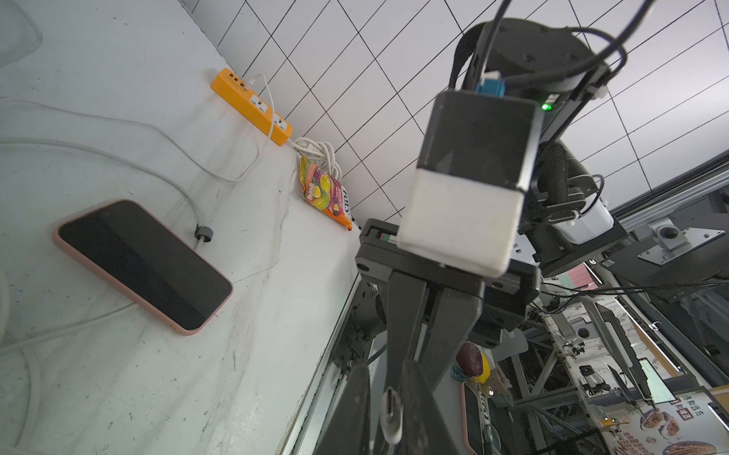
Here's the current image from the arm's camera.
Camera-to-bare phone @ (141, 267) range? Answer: 26.6 cm
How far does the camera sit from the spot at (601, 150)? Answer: 56.3 cm
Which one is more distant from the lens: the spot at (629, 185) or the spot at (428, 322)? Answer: The spot at (629, 185)
